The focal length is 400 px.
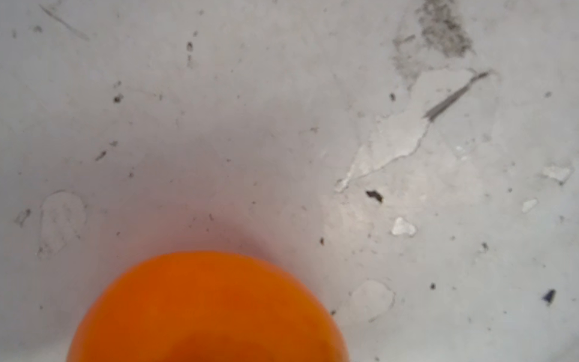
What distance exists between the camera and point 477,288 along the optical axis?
123 millimetres

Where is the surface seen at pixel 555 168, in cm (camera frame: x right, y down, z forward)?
(6.4, -0.3, 11.6)

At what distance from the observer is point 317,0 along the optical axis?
0.308 feet

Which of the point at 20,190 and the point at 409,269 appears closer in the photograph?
the point at 20,190

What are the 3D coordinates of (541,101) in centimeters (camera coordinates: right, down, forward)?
(5.8, -1.8, 11.1)

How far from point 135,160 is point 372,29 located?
63 millimetres

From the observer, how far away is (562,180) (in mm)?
118

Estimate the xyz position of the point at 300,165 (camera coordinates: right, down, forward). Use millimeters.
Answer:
(2, -4, 104)

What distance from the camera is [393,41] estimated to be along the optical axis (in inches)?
3.93

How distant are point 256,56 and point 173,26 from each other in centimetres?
2.0

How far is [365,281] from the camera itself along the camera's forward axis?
117 millimetres

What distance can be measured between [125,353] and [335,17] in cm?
8.1

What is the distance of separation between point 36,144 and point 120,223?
1.10 inches

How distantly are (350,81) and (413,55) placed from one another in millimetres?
15

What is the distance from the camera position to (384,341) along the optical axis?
12.3 cm

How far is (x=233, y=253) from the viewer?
0.097 metres

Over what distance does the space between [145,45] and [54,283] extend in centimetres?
6.4

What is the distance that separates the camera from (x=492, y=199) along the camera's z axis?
11.6 centimetres

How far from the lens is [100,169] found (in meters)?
0.094

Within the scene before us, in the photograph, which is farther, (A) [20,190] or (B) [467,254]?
(B) [467,254]

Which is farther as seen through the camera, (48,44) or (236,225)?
(236,225)
